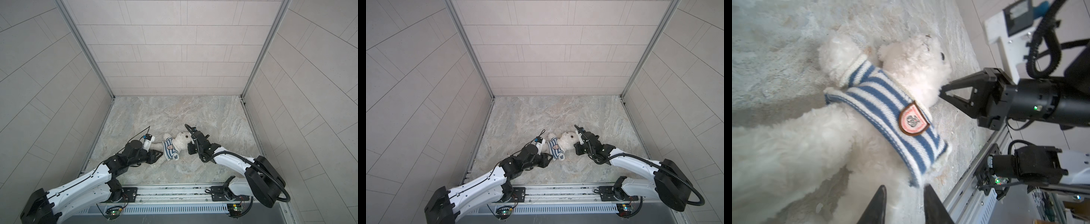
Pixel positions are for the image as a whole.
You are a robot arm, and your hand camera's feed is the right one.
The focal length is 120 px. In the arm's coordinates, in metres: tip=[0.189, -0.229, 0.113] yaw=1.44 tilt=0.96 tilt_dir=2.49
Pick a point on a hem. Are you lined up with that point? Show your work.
Hem: at (916, 179)
Going straight down, the gripper lands at: (858, 180)
Error right in the image ~ 0.022 m
Error up in the image ~ 0.006 m
Image right, in the arm's axes = (cos(yaw), sin(yaw)) = (cos(1.44), sin(1.44)) = (0.130, 0.991)
Image up, in the arm's axes = (-sin(yaw), cos(yaw)) = (-0.991, 0.130)
Move = error right * image right + error up * image up = 0.022 * (0.130, 0.991) + 0.006 * (-0.991, 0.130) = (-0.003, 0.023) m
Goal = tip + move = (0.189, -0.229) + (-0.003, 0.023) = (0.186, -0.206) m
Length of the move = sqrt((-0.003)**2 + 0.023**2) = 0.023 m
Lined up (within 0.02 m)? 0.023 >= 0.02, so no
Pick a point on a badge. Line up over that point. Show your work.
Badge: at (913, 121)
Going straight down, the gripper lands at: (858, 180)
Error right in the image ~ 0.018 m
Error up in the image ~ 0.057 m
Image right, in the arm's axes = (cos(yaw), sin(yaw)) = (cos(1.44), sin(1.44)) = (0.130, 0.991)
Image up, in the arm's axes = (-sin(yaw), cos(yaw)) = (-0.991, 0.130)
Move = error right * image right + error up * image up = 0.018 * (0.130, 0.991) + 0.057 * (-0.991, 0.130) = (-0.054, 0.025) m
Goal = tip + move = (0.189, -0.229) + (-0.054, 0.025) = (0.135, -0.204) m
Length of the move = sqrt((-0.054)**2 + 0.025**2) = 0.060 m
Already lined up (within 0.02 m)? 0.060 >= 0.02, so no
